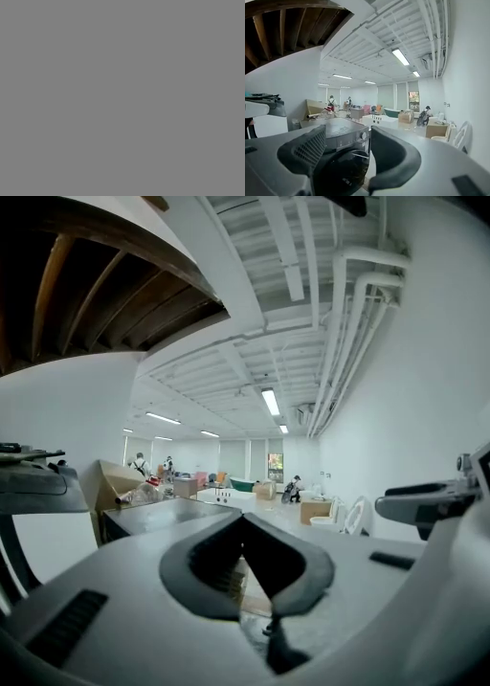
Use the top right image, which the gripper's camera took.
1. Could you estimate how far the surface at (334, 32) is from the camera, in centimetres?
129
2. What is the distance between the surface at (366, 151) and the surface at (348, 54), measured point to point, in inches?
104
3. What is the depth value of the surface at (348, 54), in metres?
2.49
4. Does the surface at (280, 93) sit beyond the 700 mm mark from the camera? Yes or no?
yes
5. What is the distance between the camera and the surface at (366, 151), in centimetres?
81
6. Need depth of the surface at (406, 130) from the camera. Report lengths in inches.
143
